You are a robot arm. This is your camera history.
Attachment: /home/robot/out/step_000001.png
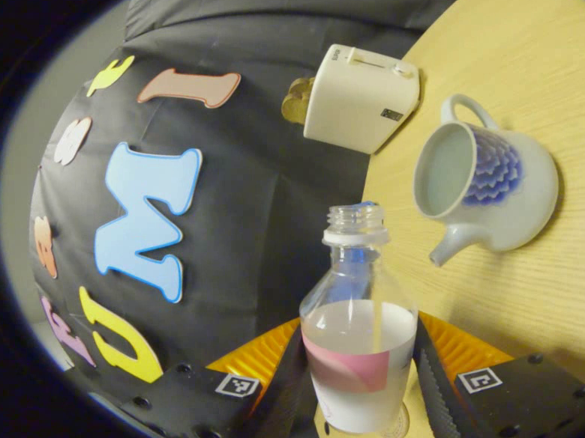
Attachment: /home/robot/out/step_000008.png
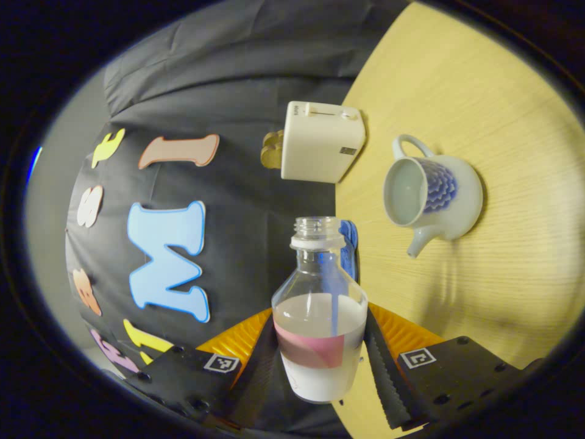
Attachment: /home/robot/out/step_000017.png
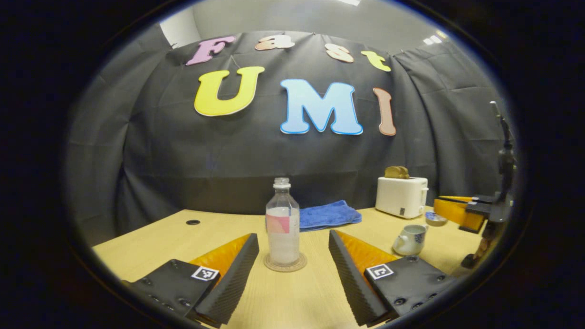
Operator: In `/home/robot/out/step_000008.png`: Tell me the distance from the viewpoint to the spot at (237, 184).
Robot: 22.0 inches
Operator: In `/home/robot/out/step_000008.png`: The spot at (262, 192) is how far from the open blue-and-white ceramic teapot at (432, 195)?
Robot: 19.7 inches
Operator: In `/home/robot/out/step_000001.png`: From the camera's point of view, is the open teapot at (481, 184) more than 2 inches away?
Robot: yep
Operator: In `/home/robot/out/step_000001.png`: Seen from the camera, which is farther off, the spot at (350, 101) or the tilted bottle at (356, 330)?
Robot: the spot at (350, 101)
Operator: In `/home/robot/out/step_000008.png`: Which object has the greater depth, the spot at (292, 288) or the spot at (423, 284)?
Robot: the spot at (423, 284)
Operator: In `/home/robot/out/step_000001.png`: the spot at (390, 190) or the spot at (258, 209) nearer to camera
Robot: the spot at (390, 190)
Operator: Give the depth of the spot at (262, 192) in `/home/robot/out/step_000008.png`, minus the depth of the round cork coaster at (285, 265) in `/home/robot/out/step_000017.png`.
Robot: 11.8 inches
